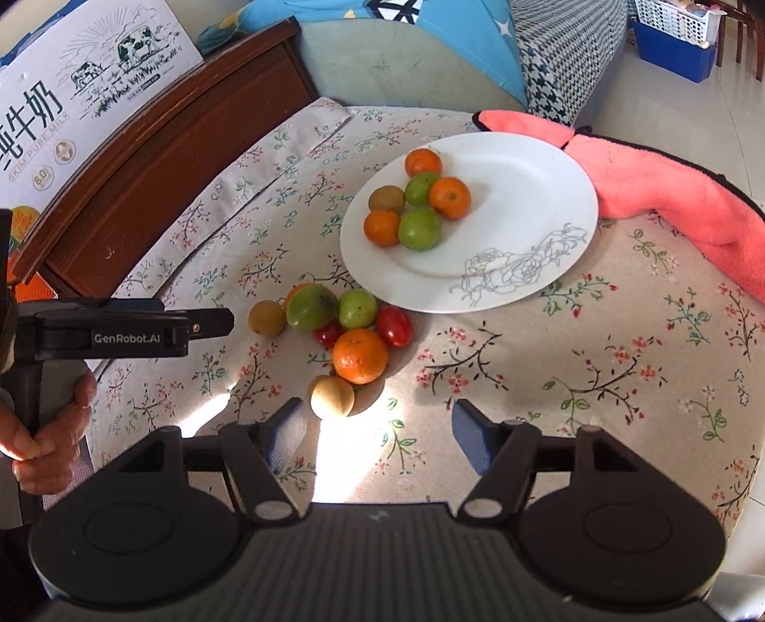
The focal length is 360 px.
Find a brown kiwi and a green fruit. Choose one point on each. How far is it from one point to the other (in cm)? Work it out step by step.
Brown kiwi: pixel (388, 197), depth ≈ 27.5 cm
Green fruit: pixel (311, 307), depth ≈ 21.5 cm
Gap across the image ≈ 10.4 cm
Depth gap = 27.5 - 21.5 = 6.0 cm
Straight-line distance = √(gap across the image² + depth gap²) = √(10.4² + 6.0²) = 12.0 cm
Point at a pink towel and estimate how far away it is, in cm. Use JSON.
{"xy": [636, 180], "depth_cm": 19.4}
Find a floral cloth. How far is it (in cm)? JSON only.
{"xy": [641, 344], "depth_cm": 17.3}
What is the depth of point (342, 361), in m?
0.207
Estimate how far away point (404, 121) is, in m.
0.401
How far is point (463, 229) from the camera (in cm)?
25.7
